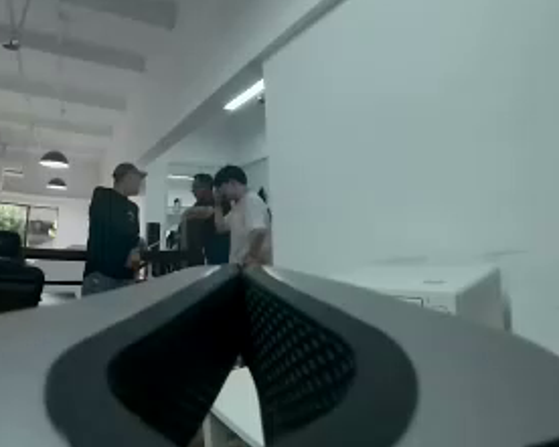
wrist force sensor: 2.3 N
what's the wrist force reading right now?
2.3 N
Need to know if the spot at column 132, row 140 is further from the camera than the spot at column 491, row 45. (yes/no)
yes
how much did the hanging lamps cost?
Can't tell from a photo.
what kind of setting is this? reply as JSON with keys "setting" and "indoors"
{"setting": "open room with white walls and a high ceiling", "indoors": true}
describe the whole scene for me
Indoor room with white walls and a high beamed ceiling, seen past the gripper's two grey and black fingers. Three people are standing together left of centre, one of them wearing a cap. There's a white boxy object on the right, and dome lamps and a window at the far left.
